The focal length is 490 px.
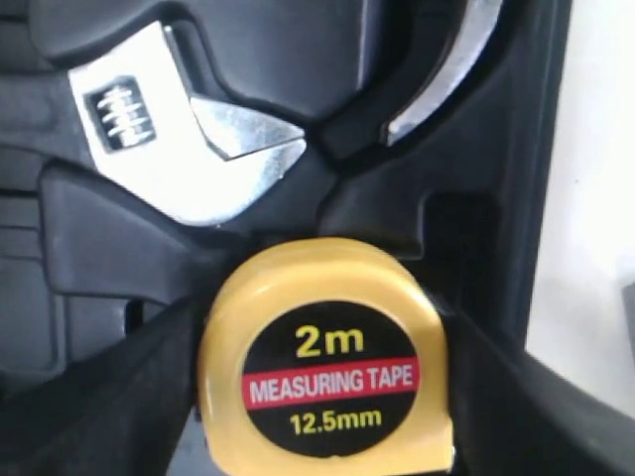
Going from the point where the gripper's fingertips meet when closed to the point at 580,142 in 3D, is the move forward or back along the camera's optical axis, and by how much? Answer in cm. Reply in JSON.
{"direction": "forward", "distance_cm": 2.0}

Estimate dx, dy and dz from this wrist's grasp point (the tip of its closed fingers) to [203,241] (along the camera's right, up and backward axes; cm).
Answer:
(-3.1, 2.8, -1.0)

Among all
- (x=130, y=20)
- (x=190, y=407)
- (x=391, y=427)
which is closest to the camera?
(x=190, y=407)

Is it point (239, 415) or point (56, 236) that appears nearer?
point (239, 415)

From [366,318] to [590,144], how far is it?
0.088 meters

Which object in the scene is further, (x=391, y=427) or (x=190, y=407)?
(x=391, y=427)

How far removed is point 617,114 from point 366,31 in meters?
0.076

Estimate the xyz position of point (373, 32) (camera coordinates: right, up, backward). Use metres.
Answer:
(0.014, 0.046, -0.122)

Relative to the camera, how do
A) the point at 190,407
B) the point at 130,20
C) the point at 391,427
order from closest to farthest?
the point at 190,407, the point at 391,427, the point at 130,20

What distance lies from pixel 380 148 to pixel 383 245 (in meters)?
0.026

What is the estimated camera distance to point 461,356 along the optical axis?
99 millimetres

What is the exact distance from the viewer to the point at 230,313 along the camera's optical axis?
0.101 metres

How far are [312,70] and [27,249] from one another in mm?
102

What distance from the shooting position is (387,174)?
12.5 cm

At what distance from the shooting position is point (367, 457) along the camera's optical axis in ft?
0.342

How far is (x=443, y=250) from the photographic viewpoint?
133 mm

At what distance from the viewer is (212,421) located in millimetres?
65

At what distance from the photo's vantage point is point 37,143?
125mm

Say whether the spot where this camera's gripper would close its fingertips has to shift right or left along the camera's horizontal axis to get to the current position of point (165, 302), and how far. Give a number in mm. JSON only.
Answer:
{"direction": "left", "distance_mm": 42}

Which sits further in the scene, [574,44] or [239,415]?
[574,44]

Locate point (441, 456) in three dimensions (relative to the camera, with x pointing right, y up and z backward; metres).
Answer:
(0.016, -0.031, -0.064)

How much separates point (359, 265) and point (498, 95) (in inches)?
2.16

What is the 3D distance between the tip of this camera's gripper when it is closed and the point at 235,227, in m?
0.042

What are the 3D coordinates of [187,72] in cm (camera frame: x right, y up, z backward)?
(-3.2, 3.6, -12.2)

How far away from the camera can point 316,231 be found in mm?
135

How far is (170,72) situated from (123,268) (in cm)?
5.2

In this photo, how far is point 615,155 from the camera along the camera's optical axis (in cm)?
14.1
